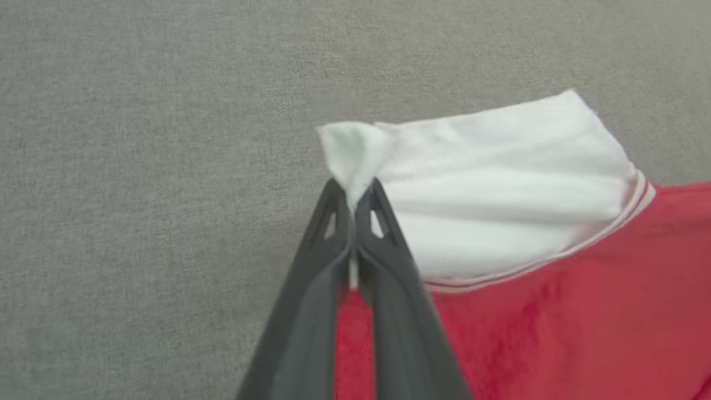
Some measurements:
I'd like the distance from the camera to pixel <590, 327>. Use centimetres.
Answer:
24.5 cm
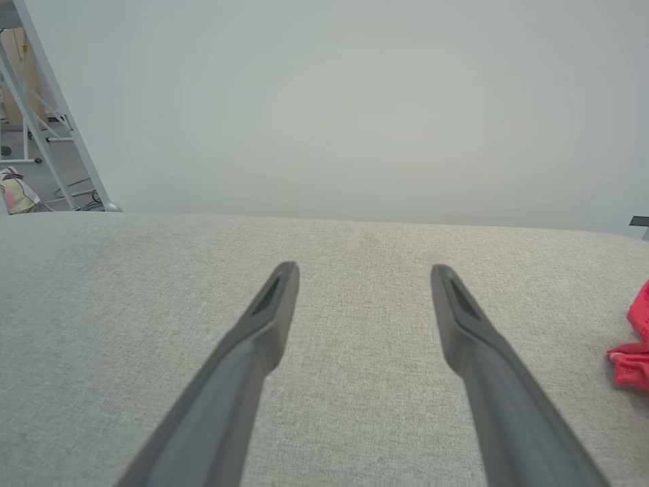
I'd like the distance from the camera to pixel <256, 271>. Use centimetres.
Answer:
36.4 cm
